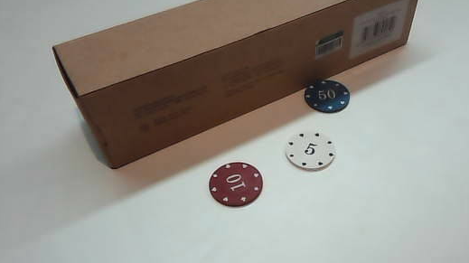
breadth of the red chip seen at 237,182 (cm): 3.8
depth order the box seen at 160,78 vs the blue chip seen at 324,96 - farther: blue chip
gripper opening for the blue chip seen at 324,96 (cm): 3.7
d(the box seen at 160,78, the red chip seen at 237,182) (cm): 8.6
